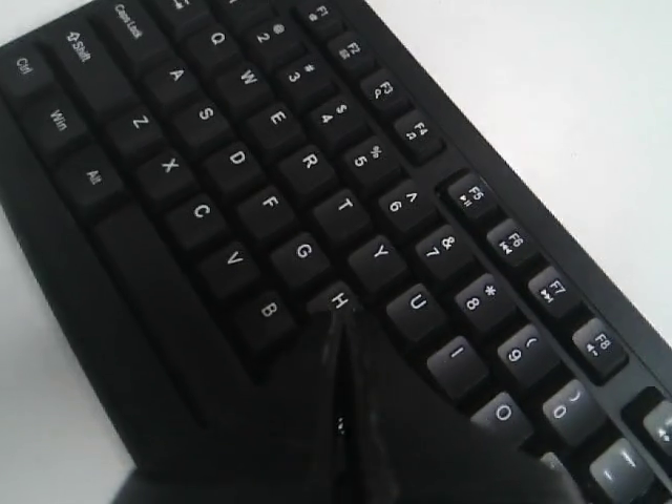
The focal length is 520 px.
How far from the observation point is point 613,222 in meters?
0.188

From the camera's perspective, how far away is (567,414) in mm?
142

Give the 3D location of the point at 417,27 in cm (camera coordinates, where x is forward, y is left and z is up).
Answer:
(21.4, -3.4, 8.4)

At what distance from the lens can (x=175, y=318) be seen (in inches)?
5.93

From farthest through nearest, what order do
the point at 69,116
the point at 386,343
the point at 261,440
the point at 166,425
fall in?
the point at 69,116
the point at 166,425
the point at 386,343
the point at 261,440

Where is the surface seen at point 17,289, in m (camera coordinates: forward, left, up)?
(0.169, 0.103, -0.019)

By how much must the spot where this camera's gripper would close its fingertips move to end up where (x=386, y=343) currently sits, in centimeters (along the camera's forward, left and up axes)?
(-2.3, -0.8, 1.3)

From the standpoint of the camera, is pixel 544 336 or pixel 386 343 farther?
pixel 544 336

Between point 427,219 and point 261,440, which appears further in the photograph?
point 427,219

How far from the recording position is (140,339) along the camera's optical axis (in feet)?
0.494

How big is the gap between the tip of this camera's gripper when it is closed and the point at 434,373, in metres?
0.036

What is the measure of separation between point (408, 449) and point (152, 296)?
0.363 ft

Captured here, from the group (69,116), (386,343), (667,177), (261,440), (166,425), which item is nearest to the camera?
(261,440)

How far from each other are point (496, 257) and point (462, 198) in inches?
0.83

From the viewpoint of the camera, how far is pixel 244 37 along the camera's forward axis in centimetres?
18.1

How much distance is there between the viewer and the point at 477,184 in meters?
0.165

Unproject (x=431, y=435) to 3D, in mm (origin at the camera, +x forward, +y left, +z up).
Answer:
(65, -12, -25)

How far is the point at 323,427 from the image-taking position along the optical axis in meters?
0.070

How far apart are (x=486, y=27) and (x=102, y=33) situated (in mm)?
148

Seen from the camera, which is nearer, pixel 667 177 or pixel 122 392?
pixel 122 392

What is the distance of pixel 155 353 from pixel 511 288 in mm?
107

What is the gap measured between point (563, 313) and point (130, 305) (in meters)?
0.127

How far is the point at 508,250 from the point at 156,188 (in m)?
0.110

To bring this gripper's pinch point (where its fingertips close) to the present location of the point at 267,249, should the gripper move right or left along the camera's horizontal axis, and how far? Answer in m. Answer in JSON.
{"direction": "left", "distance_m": 0.022}

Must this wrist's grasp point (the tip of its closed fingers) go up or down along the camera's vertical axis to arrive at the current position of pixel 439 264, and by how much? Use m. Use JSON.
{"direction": "up", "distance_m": 0.024}

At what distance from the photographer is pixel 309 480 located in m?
0.054

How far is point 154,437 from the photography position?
145mm
